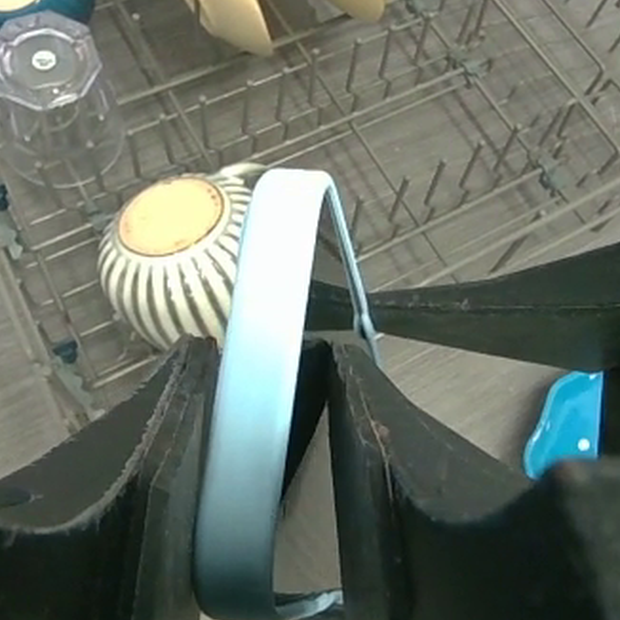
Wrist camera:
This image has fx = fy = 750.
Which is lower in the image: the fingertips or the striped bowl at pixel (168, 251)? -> the fingertips
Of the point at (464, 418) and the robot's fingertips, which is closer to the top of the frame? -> the robot's fingertips
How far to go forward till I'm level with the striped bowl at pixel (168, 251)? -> 166 mm
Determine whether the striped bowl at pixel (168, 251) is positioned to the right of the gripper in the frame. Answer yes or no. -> no
